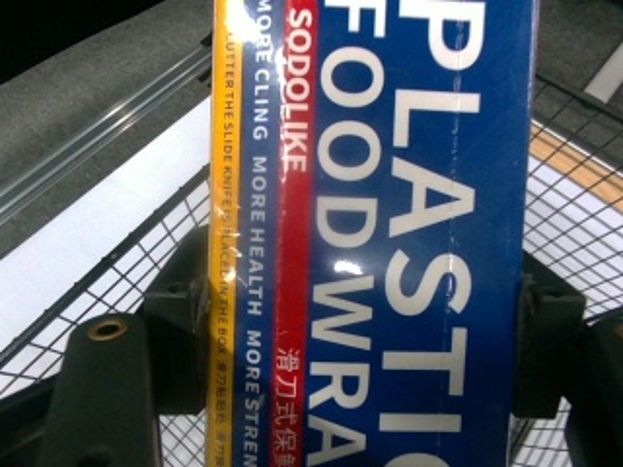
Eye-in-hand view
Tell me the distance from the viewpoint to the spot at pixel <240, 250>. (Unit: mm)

65 mm

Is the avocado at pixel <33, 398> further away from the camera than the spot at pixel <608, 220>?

not in view

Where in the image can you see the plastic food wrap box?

<374, 234>

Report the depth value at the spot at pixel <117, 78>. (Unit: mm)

1149 mm

